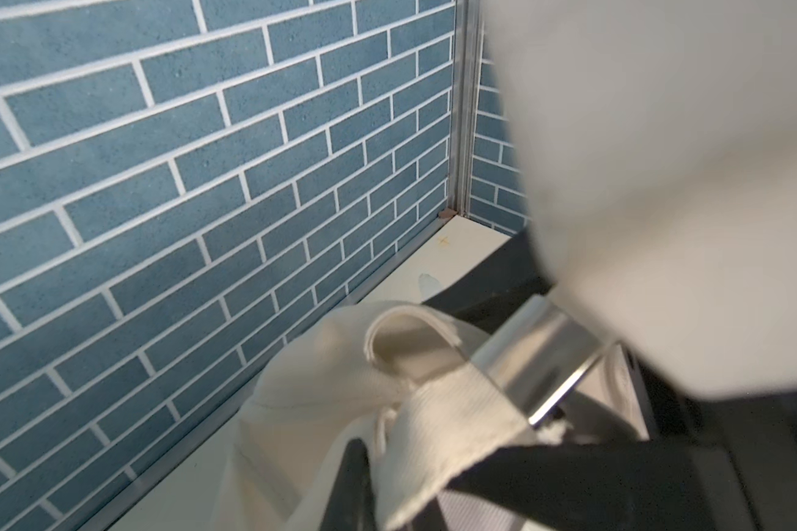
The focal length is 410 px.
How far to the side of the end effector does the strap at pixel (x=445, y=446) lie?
11 millimetres to the right.
